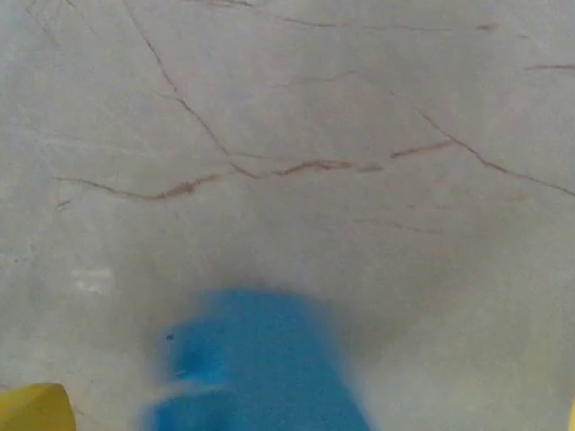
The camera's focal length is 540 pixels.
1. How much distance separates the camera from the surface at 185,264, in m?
0.100 meters
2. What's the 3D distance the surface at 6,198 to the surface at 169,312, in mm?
37 millimeters
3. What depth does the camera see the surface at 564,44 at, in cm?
7.6 centimeters
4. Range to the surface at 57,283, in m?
0.106 meters
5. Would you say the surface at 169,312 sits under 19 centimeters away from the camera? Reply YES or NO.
YES
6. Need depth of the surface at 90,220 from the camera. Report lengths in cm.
10.0 centimeters
